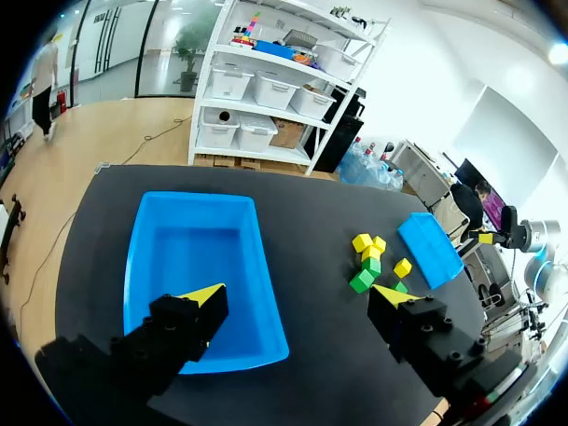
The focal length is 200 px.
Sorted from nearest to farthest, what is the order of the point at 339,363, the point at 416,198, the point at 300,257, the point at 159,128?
the point at 339,363 → the point at 300,257 → the point at 416,198 → the point at 159,128

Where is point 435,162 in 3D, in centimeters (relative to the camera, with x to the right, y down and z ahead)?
(217.2, -75.0, 216.3)

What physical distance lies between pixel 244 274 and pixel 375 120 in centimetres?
257.2

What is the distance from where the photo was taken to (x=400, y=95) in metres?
1.870

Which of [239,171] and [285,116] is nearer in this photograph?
[239,171]

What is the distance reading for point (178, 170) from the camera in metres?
0.371

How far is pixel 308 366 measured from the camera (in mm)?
211

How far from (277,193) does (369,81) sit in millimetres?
2150

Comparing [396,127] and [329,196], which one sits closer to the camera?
[329,196]

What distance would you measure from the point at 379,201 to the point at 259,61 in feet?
5.167

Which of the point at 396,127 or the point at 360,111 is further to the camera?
the point at 396,127

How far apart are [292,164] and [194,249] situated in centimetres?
175.1

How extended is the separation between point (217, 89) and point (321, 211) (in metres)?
1.212

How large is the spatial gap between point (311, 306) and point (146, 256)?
0.256 meters

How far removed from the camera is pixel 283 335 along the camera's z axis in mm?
179

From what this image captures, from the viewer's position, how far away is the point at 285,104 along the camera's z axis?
4.356 ft

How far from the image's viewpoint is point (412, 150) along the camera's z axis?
2.576 metres

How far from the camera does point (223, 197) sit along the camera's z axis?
0.915 feet

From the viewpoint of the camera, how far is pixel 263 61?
1326 millimetres

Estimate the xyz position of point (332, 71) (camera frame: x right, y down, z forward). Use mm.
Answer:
(344, -1075, 1169)

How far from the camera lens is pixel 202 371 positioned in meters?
0.125

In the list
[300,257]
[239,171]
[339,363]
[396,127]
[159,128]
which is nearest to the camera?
[339,363]

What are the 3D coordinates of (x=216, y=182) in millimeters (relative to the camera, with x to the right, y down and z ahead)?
(-139, -64, 388)
